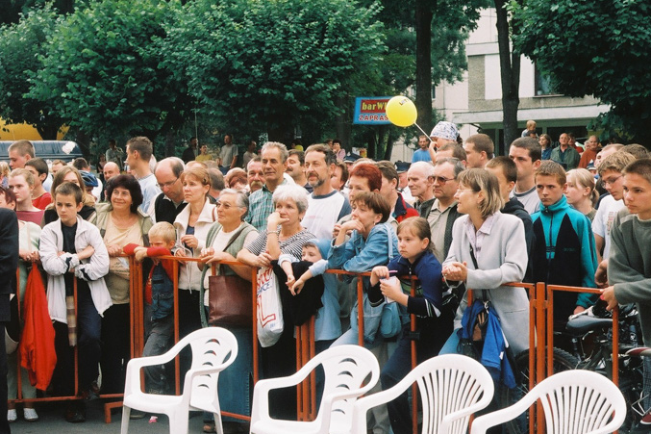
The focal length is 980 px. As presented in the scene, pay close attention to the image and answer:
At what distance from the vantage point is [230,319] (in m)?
6.87

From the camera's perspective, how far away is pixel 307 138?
2373 centimetres

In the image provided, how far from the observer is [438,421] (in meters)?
5.23

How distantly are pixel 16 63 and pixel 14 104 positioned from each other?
149cm

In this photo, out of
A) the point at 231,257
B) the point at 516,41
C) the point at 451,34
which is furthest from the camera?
the point at 451,34

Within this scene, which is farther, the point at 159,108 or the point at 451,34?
the point at 451,34

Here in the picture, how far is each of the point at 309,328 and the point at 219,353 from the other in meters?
0.64

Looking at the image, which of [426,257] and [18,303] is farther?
[18,303]

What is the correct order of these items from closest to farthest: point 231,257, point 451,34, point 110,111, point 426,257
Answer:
point 426,257 → point 231,257 → point 110,111 → point 451,34

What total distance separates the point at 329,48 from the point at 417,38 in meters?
5.92

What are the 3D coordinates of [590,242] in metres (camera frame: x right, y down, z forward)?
(1.80, 0.18, 6.65)

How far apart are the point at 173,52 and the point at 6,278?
17.7 meters

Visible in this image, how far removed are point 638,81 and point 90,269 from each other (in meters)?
14.2

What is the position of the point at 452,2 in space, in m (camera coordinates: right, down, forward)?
(3.42, -5.78, 26.26)

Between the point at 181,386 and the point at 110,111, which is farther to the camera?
the point at 110,111

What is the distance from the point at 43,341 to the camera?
7.20 m

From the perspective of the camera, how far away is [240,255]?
672cm

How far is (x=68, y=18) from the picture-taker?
90.1 ft

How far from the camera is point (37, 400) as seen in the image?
747cm

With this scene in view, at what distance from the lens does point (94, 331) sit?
739 centimetres

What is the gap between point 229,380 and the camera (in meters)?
7.03

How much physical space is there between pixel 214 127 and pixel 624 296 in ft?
71.3

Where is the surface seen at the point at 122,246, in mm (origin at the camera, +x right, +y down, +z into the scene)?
(-1574, 231, 7553)
